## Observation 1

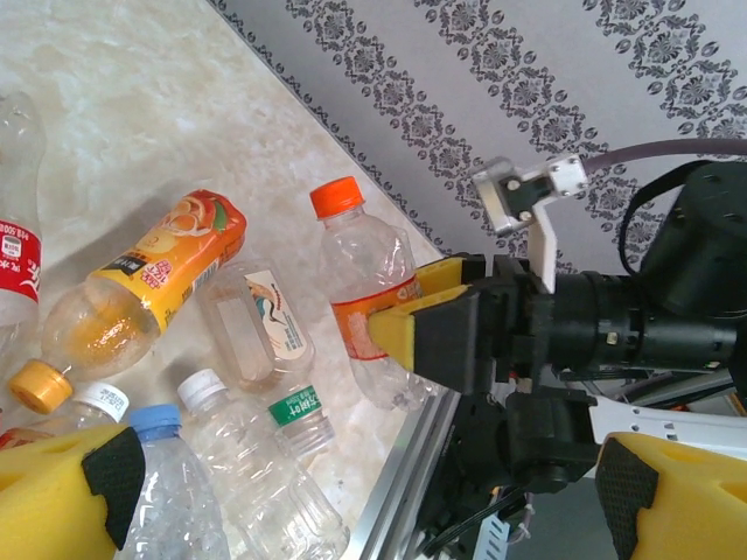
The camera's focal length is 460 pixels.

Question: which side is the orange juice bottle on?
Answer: Left

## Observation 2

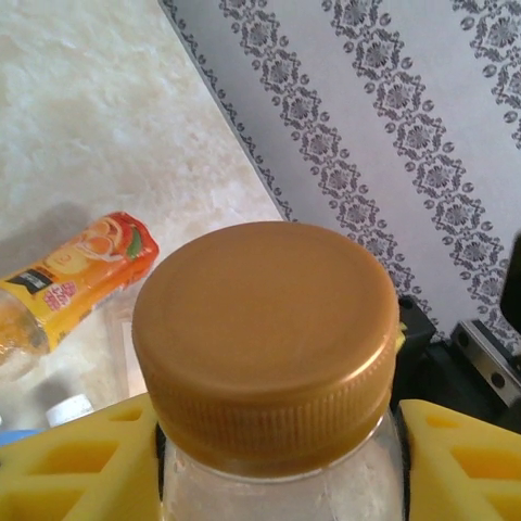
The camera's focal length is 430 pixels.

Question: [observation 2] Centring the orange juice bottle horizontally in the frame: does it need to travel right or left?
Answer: Right

